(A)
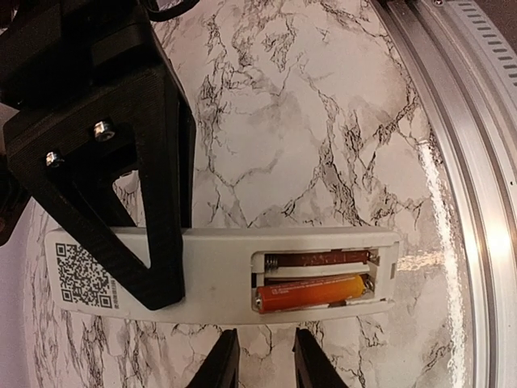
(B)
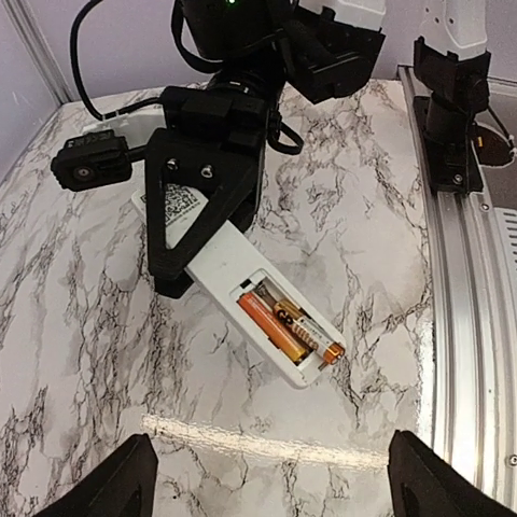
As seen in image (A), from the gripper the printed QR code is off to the left.
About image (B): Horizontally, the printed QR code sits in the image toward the left.
